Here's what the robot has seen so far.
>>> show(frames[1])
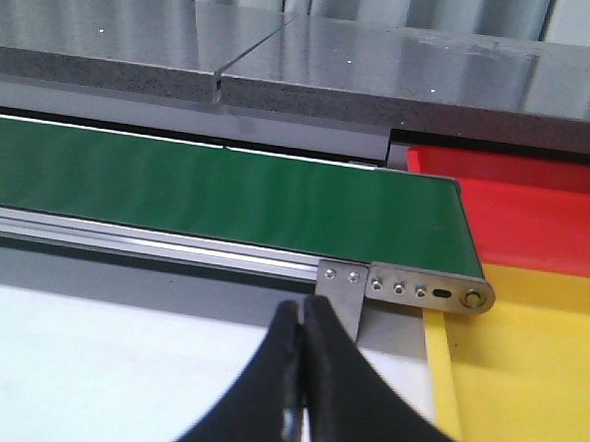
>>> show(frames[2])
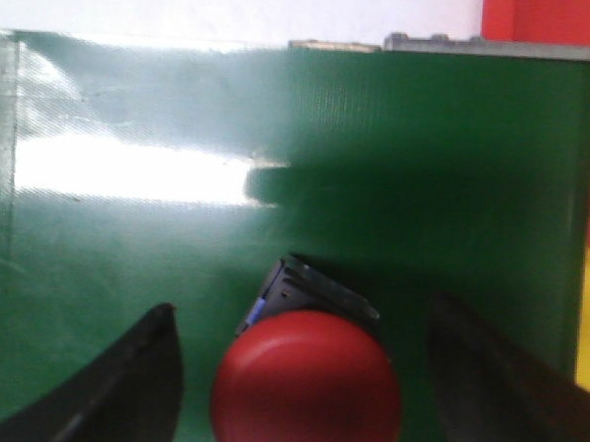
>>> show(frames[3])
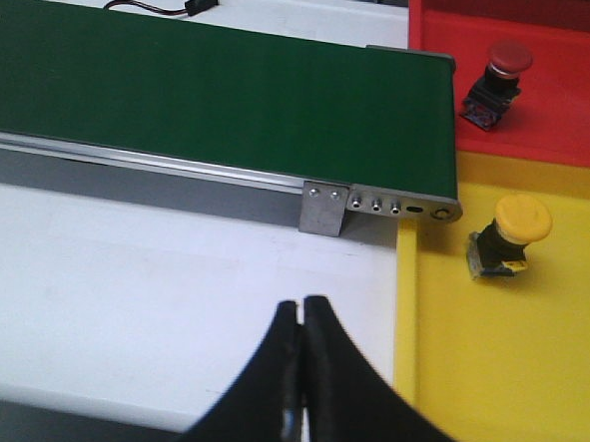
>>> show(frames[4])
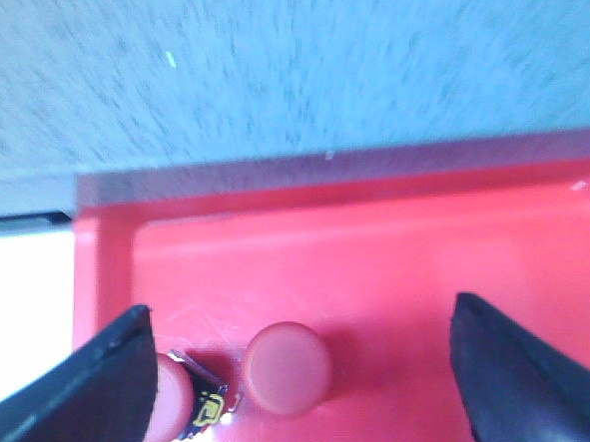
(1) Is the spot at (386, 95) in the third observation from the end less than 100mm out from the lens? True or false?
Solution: false
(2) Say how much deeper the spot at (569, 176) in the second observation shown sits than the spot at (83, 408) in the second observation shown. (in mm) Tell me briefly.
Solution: About 95mm.
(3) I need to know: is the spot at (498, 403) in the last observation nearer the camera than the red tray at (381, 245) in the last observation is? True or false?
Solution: true
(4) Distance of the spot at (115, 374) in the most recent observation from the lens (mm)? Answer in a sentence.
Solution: I'd say 91mm.
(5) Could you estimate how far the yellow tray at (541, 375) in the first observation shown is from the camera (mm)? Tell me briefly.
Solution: Maybe 340mm.
